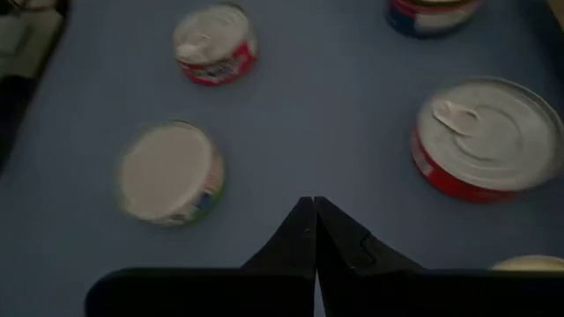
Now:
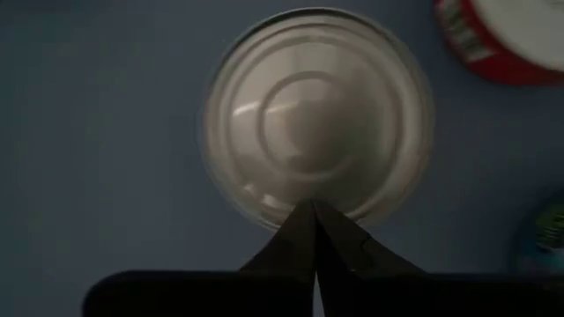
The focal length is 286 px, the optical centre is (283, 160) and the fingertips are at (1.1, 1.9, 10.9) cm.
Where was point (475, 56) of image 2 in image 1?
[426, 172]
